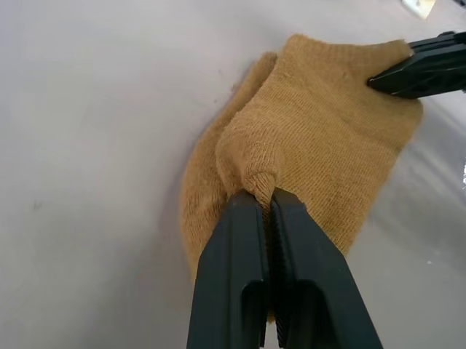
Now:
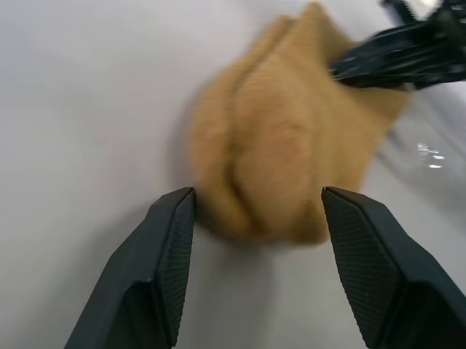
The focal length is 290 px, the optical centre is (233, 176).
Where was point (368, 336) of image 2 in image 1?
on the gripper
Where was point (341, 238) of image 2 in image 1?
on the gripper
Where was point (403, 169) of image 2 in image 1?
[386, 199]
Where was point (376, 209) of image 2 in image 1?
on the gripper
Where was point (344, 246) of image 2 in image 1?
on the gripper
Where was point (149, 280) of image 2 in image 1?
on the gripper
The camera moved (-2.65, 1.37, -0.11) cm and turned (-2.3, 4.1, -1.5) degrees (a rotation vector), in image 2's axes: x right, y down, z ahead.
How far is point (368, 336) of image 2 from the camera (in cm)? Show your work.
Same point in image 1: it moves with the camera, so can't triangulate
Estimated depth ≈ 7.0 cm
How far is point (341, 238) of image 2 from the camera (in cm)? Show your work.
Same point in image 1: it moves with the camera, so can't triangulate
Estimated depth ≈ 8.8 cm
